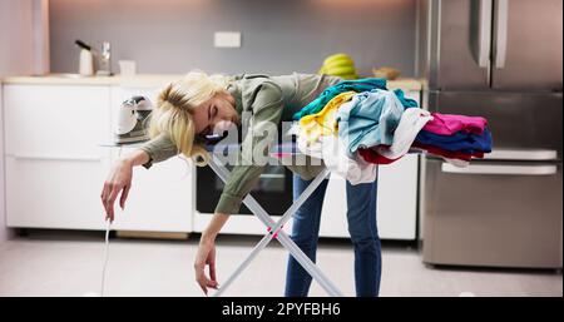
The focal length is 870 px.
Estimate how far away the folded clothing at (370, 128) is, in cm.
223.0
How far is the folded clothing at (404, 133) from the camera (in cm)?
219.5
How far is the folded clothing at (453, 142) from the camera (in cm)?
222.9
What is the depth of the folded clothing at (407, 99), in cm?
244.5
